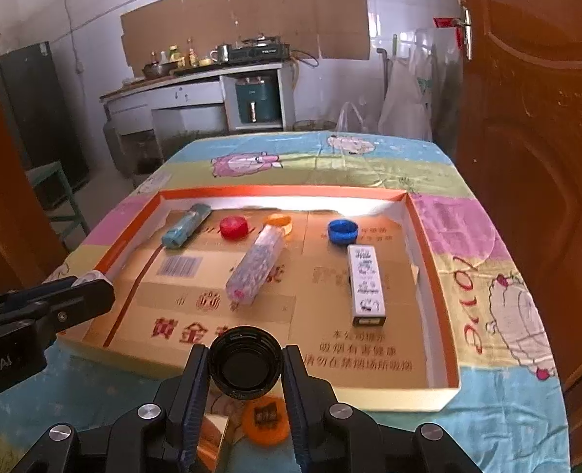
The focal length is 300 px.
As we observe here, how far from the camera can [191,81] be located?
1514mm

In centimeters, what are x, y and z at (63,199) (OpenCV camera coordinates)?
(-190.8, -39.0, 202.9)

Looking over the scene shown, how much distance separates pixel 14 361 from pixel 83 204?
2.449 meters

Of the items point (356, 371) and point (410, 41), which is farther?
point (410, 41)

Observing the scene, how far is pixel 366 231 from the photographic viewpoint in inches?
12.10

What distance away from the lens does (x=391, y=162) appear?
47.5 cm

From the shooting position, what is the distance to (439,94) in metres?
1.314

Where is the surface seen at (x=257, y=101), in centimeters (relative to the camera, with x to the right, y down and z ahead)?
(-17.5, -80.0, 164.7)

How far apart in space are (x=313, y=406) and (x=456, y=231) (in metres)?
0.309

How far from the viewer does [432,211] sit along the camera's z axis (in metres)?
0.348

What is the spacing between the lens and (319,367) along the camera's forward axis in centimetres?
19.0

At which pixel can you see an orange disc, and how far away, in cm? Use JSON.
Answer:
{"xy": [265, 419], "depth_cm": 15.2}

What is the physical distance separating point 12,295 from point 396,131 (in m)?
1.519

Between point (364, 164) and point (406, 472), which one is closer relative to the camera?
point (406, 472)

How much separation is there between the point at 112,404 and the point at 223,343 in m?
0.134

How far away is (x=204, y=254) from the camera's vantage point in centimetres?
28.5

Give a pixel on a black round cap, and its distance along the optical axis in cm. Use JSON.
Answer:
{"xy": [245, 370], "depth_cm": 10.9}

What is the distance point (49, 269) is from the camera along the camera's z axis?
289 mm

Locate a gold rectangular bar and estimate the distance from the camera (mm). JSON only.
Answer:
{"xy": [207, 461], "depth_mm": 126}

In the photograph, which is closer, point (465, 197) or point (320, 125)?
point (465, 197)
